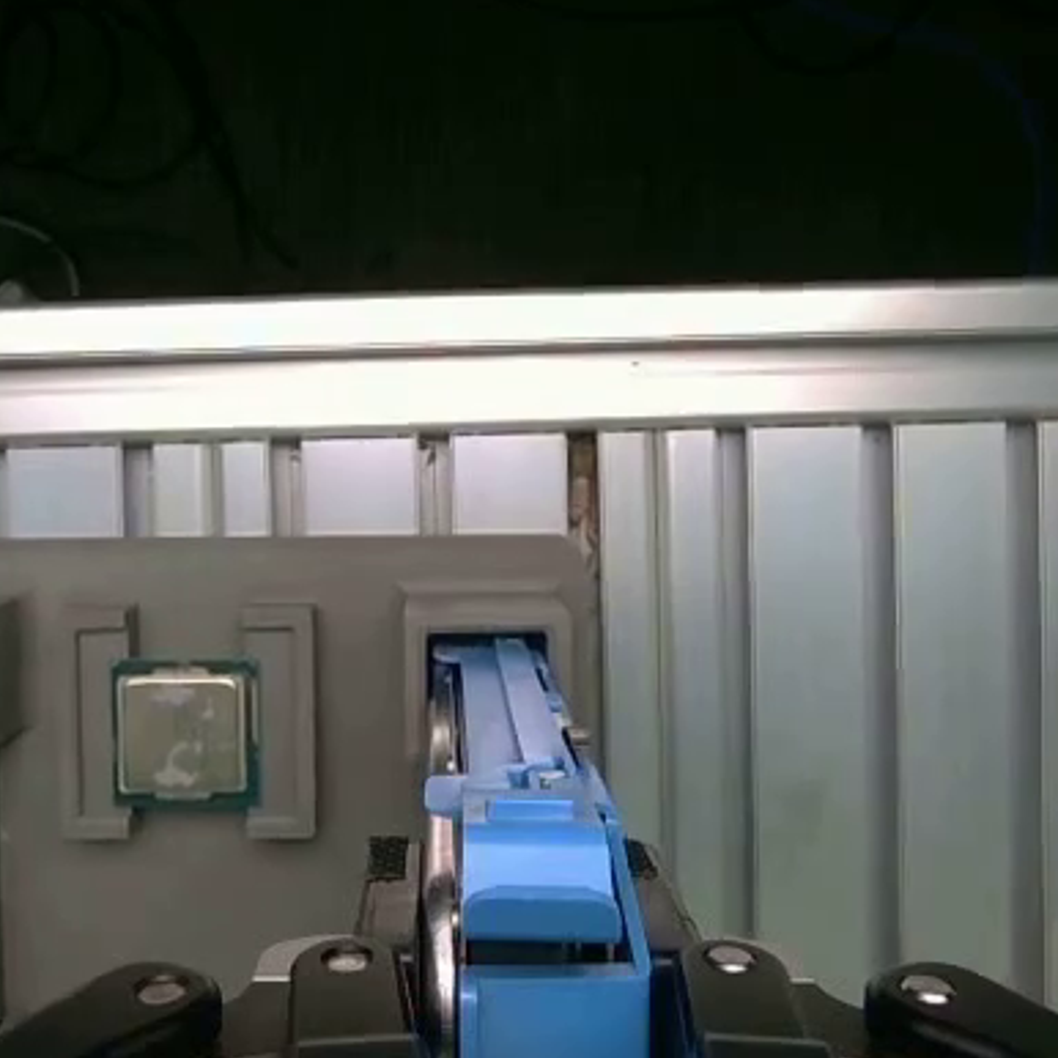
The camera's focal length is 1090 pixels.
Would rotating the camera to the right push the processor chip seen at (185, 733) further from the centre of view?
Yes
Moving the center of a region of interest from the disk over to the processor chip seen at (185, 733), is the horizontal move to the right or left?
Left
